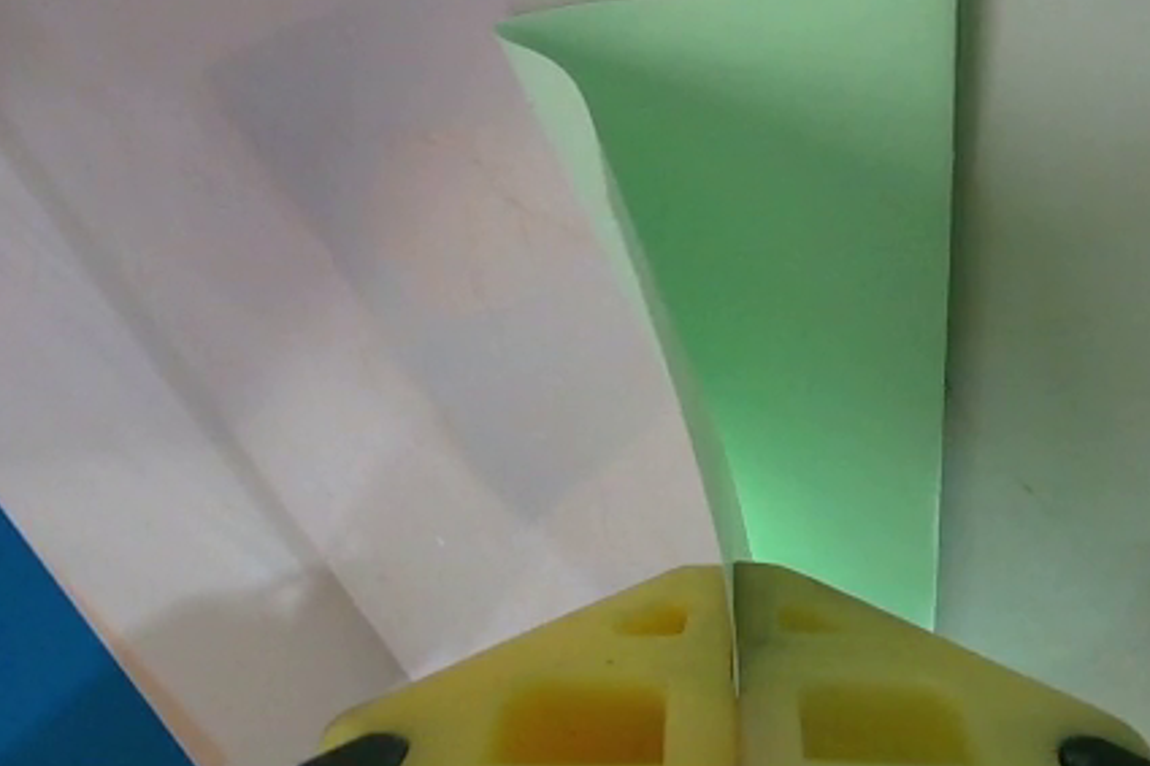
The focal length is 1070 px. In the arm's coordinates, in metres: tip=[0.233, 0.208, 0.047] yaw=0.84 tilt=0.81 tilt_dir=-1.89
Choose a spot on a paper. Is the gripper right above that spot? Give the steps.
Paper: pixel (810, 266)
Spot straight below the gripper: (980, 379)
Gap right in the picture: about -0.019 m
Gap up in the picture: about 0.008 m
Picture right, in the arm's axes = (cos(yaw), sin(yaw)) = (cos(0.84), sin(0.84)) = (0.667, 0.745)
Picture up, in the arm's axes = (-sin(yaw), cos(yaw)) = (-0.745, 0.667)
Move = gap right * picture right + gap up * picture up = -0.019 * (0.667, 0.745) + 0.008 * (-0.745, 0.667) = (-0.019, -0.009) m
Goal = tip + move = (0.233, 0.208) + (-0.019, -0.009) = (0.214, 0.199) m
Distance to move = sqrt((-0.019)^2 + (-0.009)^2) = 0.021 m
Lined up (within 0.02 m)? 0.021 >= 0.02, so no
